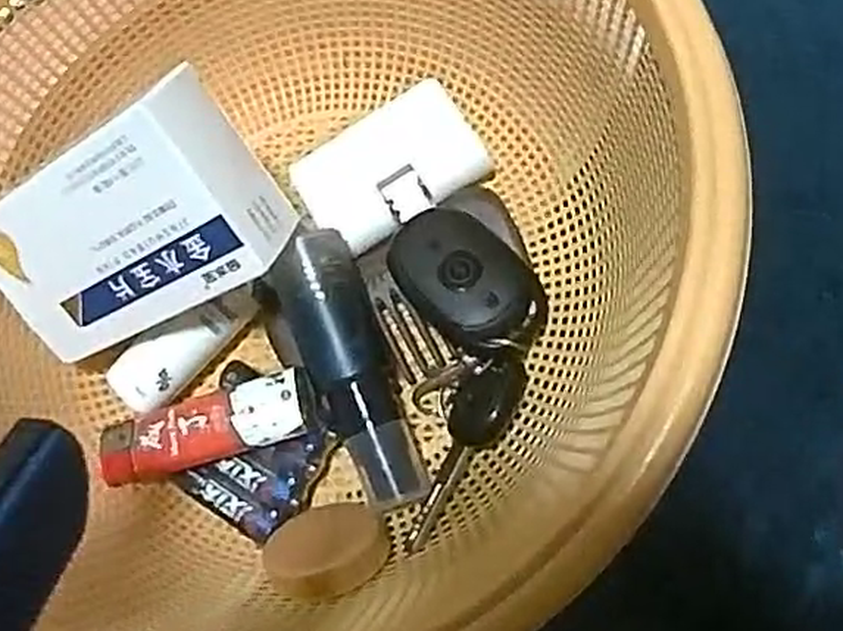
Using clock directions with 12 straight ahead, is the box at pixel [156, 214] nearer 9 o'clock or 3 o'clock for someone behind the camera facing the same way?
9 o'clock
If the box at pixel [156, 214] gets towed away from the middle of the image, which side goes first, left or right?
left
